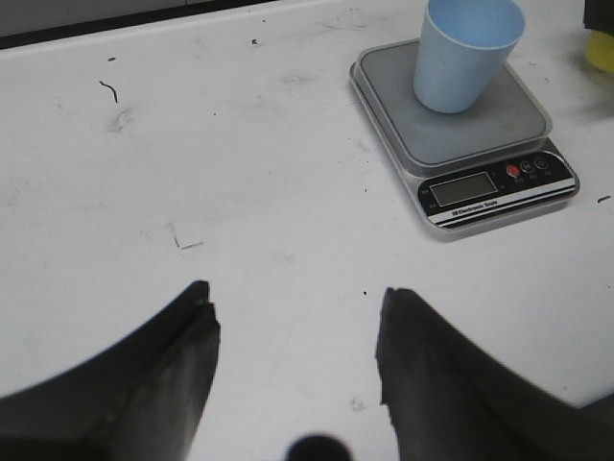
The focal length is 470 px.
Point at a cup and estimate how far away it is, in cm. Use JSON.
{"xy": [470, 36], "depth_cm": 40.5}
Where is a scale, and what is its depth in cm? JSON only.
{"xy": [483, 168], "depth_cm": 40.8}
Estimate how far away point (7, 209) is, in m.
0.389
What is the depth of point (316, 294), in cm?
36.4
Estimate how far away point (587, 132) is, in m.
0.466
